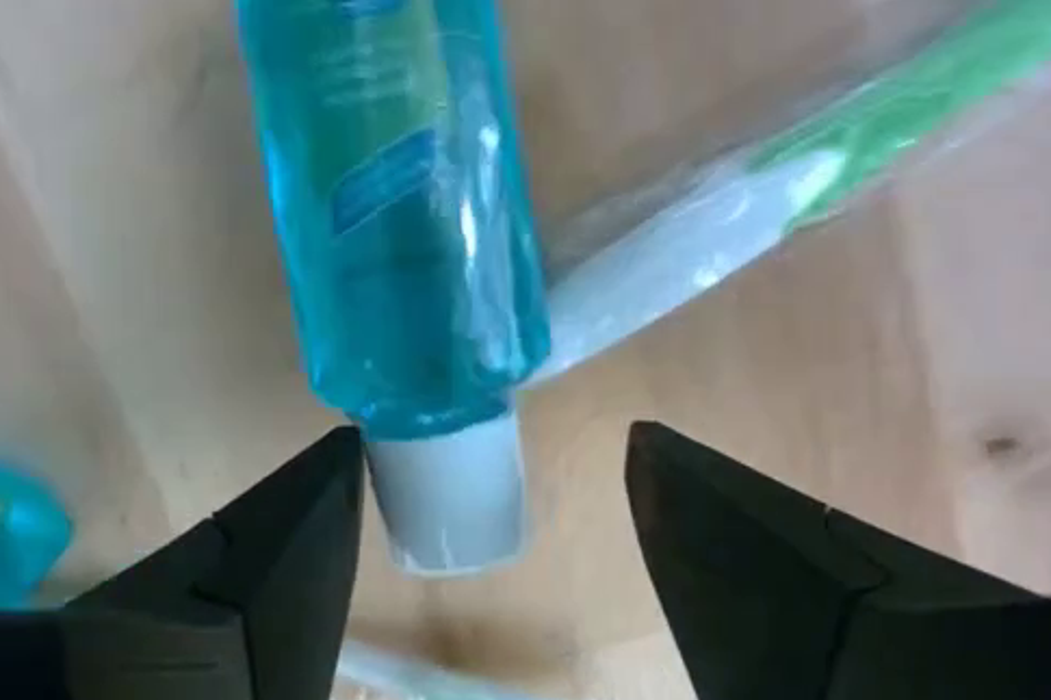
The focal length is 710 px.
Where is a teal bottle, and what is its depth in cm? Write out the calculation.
Pixel: (393, 217)
Endpoints: (290, 276), (533, 233)
Apparent size = √((533 − 290)² + (276 − 233)²) = 247 px
True size ≈ 3.3 cm
Depth = focal length × true size / apparent size = 710 × 3.3 / 247 = 9.5 cm
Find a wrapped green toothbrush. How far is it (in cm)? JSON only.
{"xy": [772, 198], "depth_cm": 10.3}
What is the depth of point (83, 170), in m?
0.12
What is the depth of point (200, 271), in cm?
12.0
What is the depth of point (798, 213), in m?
0.10
